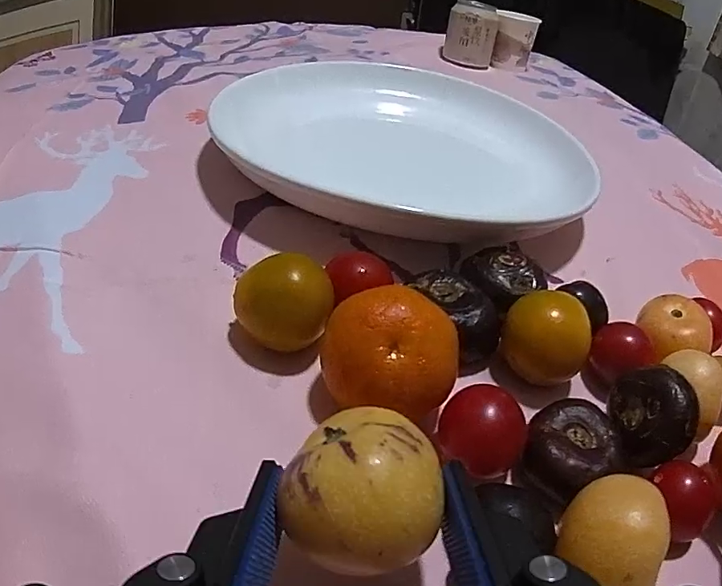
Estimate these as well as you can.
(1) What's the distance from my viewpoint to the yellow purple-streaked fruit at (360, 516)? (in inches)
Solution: 3.6
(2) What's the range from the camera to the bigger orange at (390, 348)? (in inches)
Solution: 6.0
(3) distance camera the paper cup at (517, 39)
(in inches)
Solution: 23.5
